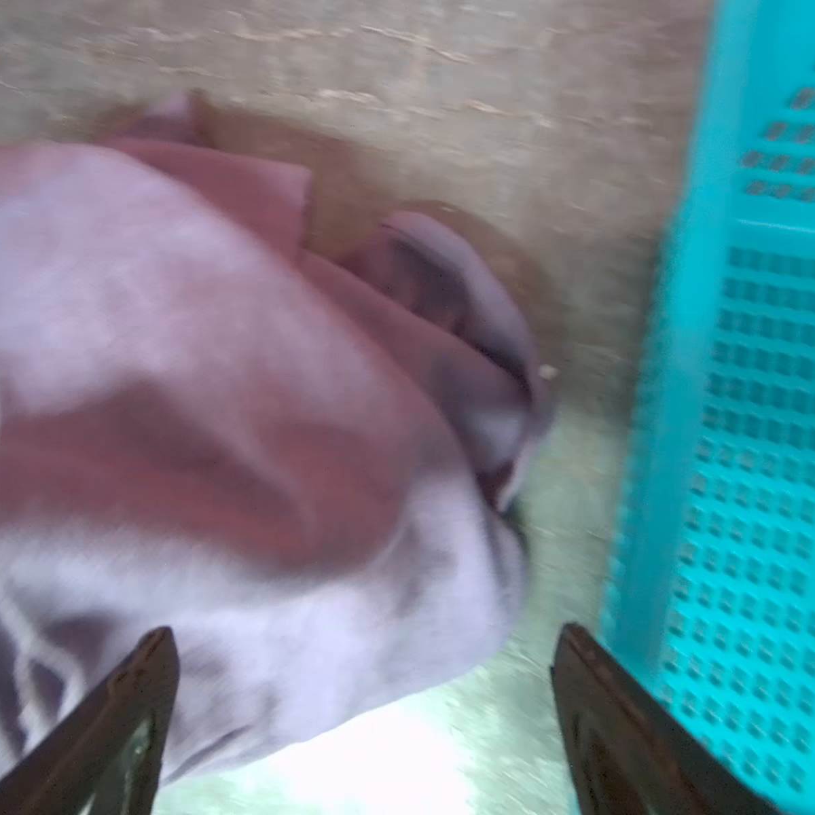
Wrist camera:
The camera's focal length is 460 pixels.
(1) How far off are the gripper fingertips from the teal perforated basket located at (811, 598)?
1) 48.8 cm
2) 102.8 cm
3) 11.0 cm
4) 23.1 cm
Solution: 4) 23.1 cm
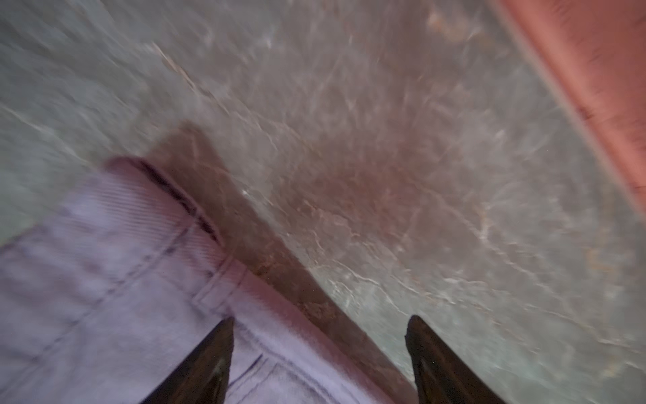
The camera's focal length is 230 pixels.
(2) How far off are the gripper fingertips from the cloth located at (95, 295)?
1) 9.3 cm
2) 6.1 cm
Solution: 1) 9.3 cm
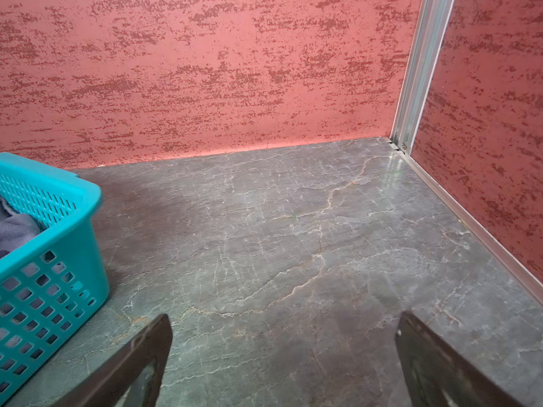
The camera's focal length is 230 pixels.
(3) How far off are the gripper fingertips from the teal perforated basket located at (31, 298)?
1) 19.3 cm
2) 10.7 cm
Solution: 1) 19.3 cm
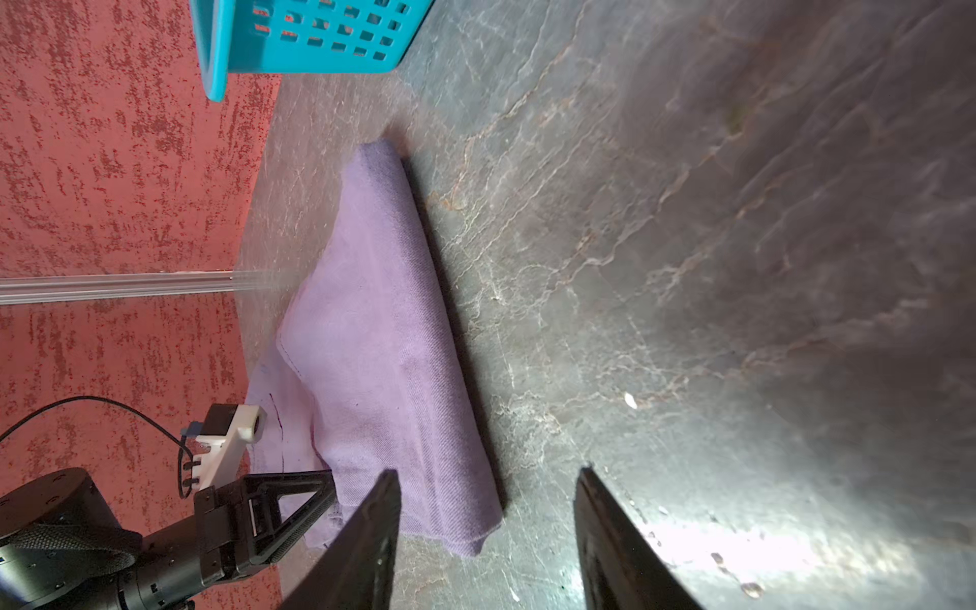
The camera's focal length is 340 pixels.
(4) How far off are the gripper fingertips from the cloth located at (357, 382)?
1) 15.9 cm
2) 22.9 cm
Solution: 2) 22.9 cm
